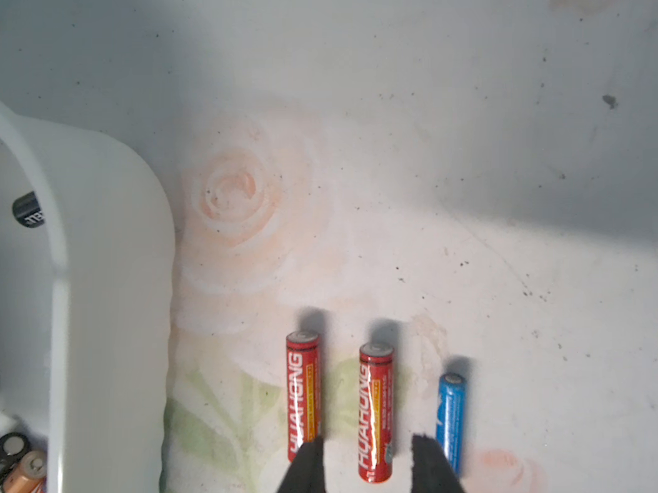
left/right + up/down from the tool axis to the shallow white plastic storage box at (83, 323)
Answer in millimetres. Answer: 82 left; 3 up
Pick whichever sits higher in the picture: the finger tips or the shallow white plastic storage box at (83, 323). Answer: the shallow white plastic storage box at (83, 323)
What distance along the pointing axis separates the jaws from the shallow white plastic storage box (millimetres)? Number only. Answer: 36
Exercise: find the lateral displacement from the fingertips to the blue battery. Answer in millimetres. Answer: 35 right
